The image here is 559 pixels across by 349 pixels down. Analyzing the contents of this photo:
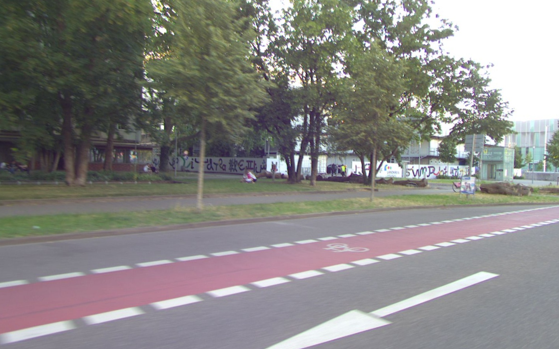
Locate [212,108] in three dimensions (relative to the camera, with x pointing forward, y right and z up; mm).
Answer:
(13806, -2399, 2283)

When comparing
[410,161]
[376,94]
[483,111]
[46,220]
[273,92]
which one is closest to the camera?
[46,220]

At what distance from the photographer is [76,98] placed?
16411 mm

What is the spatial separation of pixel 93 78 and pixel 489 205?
1779 centimetres

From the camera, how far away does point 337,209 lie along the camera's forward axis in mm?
14504

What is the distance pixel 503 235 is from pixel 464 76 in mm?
21080

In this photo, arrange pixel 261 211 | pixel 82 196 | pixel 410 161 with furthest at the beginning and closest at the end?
pixel 410 161
pixel 82 196
pixel 261 211

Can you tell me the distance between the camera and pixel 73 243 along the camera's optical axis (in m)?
7.68

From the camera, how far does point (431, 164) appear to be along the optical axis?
189 feet

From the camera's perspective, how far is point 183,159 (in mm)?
55495

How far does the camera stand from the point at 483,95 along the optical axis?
2358 centimetres

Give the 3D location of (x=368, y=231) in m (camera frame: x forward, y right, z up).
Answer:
(9.93, 2.22, -1.39)

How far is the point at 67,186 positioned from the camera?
1585 cm

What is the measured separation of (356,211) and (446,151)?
46.5 meters

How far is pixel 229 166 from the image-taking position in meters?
51.6

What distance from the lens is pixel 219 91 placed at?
36.2 feet

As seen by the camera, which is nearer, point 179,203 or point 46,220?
point 46,220

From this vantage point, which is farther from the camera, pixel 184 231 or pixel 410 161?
pixel 410 161

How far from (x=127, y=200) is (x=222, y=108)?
5592mm

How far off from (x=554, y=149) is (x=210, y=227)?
37.3 meters

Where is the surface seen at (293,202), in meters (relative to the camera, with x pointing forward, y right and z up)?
(15.86, 0.58, -1.11)

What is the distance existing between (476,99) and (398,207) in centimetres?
1183
